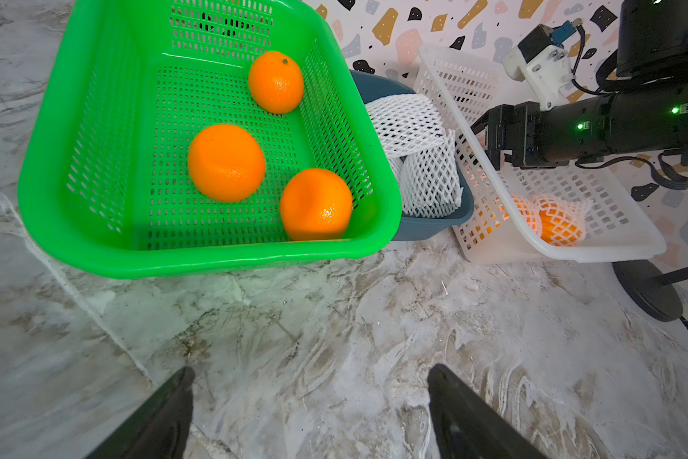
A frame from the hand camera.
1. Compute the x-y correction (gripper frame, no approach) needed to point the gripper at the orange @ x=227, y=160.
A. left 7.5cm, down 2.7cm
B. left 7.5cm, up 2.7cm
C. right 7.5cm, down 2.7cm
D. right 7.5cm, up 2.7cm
B
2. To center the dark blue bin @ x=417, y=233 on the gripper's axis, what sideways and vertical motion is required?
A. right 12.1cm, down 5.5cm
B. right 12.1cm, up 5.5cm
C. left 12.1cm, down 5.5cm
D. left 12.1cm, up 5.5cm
A
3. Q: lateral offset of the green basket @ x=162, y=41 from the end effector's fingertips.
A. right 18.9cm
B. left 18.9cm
B
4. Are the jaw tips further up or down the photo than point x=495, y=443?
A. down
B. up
B
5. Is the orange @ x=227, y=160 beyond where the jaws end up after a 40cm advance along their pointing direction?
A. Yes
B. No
B
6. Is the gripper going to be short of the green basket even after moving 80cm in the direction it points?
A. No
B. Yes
A
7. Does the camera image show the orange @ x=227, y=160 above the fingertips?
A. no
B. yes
B
